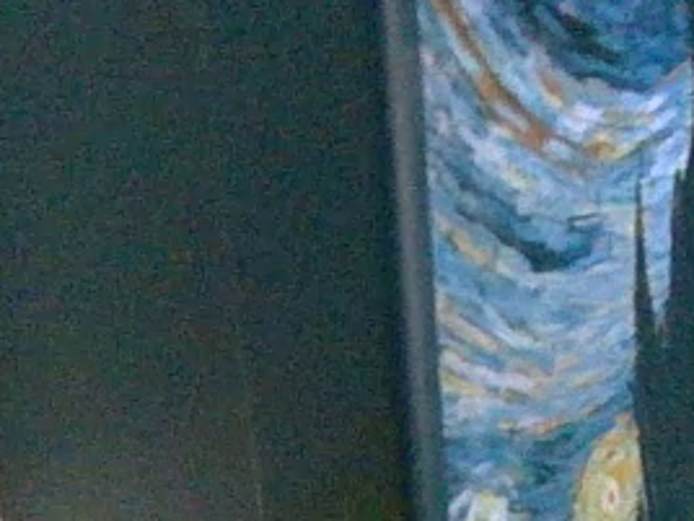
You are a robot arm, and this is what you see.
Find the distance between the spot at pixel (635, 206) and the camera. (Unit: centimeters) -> Roughly 7.2 cm from the viewpoint.
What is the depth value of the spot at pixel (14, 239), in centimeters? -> Roughly 9.5 cm from the viewpoint.
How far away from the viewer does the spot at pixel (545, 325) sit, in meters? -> About 0.067 m from the camera.
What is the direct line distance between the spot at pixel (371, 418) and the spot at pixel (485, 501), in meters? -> It comes to 0.010 m.
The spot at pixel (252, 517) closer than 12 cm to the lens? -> yes
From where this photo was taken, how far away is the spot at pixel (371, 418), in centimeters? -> Its depth is about 6.1 cm.
